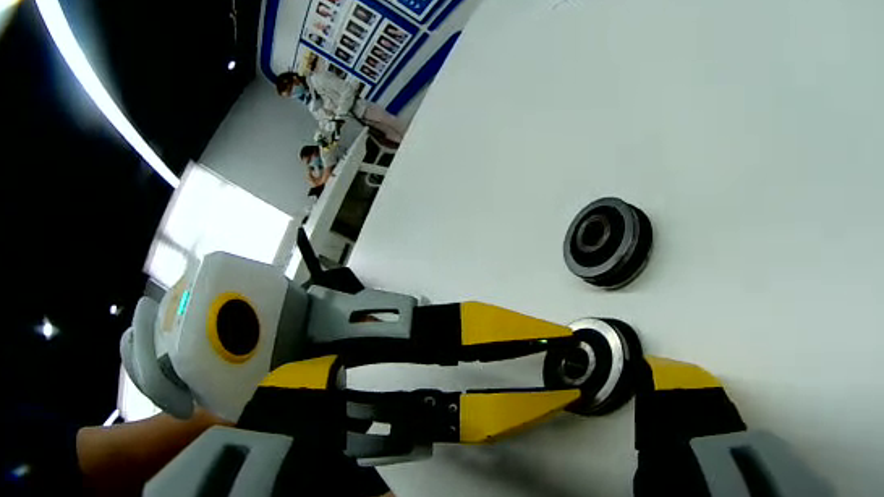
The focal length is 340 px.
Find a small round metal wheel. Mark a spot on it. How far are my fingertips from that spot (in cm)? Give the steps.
Where the fingertips would meet: pixel (500, 359), depth ~ 12.5 cm
Small round metal wheel: pixel (607, 245), depth ~ 14.4 cm
Ahead = object depth - fingertip depth = 14.4 - 12.5 = 1.9 cm
Right of the fingertips ~ 4.7 cm
Down from the fingertips ~ -4.3 cm
Distance = sqrt(ahead**2 + right**2 + down**2) = sqrt(1.9**2 + 4.7**2 + (-4.3)**2) = 6.6 cm
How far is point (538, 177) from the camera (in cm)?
25.3
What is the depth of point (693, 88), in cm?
16.5
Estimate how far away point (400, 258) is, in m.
0.402
